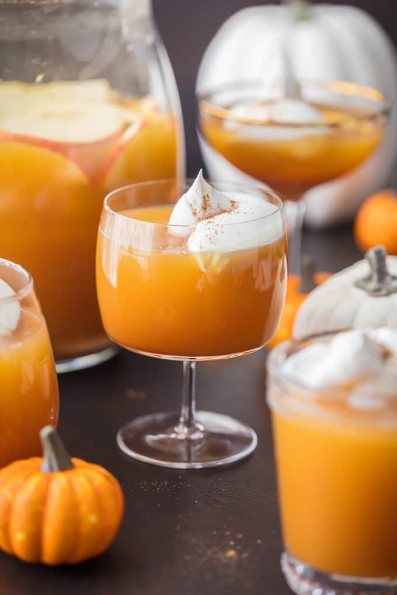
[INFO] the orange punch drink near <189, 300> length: 0.13 m
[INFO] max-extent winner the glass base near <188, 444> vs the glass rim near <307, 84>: the glass rim
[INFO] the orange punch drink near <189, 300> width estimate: 0.08 m
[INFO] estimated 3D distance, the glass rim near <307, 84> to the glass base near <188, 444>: 0.28 m
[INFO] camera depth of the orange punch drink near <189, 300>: 0.67 m
